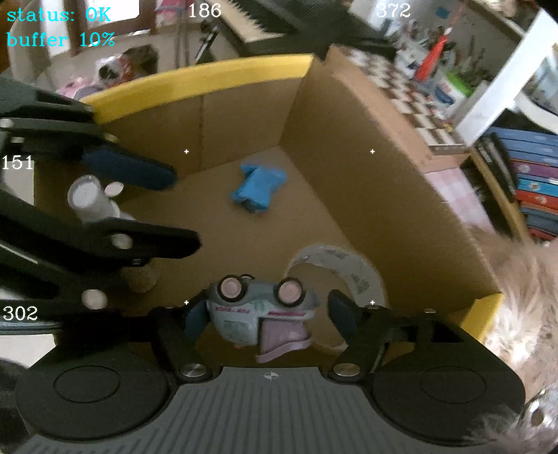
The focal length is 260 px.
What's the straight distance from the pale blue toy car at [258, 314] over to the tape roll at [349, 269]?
118 millimetres
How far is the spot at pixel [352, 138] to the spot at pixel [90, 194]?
177 millimetres
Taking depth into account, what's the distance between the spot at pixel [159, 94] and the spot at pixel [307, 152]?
146 millimetres
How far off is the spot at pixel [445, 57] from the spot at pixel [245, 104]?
615 millimetres
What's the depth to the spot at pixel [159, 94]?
142 millimetres
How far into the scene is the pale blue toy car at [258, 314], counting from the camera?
111 millimetres
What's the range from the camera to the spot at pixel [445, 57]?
429 millimetres
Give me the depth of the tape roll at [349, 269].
206 millimetres
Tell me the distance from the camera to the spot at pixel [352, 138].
185 millimetres
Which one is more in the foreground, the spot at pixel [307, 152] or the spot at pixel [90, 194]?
The spot at pixel [90, 194]
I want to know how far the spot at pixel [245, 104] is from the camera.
195 millimetres
